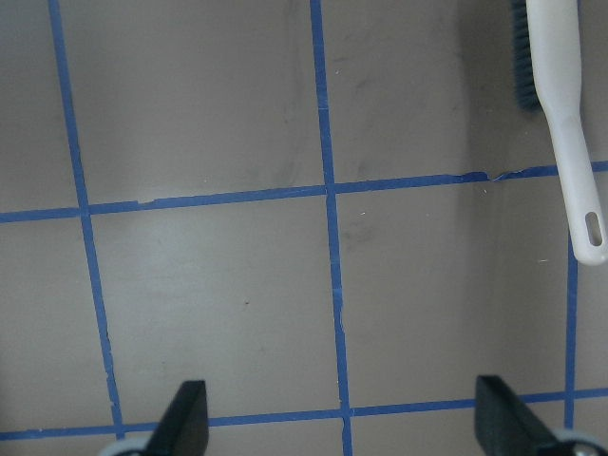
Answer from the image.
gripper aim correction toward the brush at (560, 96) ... Right by 7.8 inches, then up by 5.8 inches.
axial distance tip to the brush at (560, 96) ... 8.6 inches.
